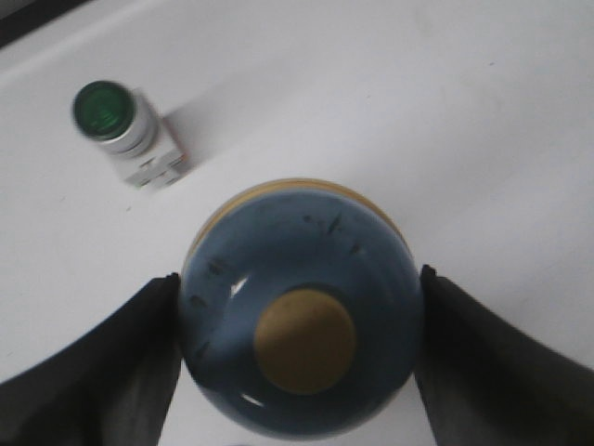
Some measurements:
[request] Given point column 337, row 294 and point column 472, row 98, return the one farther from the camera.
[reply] point column 472, row 98
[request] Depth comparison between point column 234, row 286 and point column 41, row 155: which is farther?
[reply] point column 41, row 155
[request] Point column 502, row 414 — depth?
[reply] about 7.7 cm
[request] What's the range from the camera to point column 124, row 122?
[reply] about 18.6 cm
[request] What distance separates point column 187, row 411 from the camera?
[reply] about 23.9 cm
